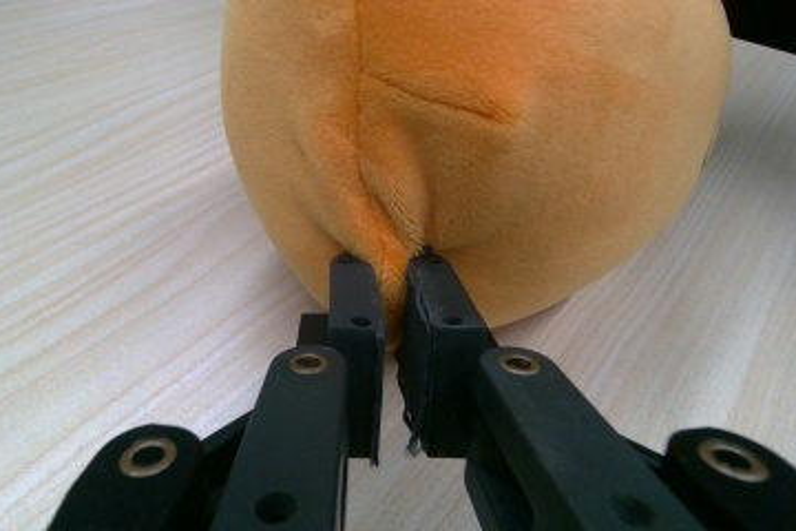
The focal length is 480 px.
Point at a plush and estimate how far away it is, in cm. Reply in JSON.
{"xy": [476, 129], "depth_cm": 9.4}
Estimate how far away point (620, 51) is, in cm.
9.6
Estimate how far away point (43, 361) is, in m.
0.135
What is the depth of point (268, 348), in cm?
14.1
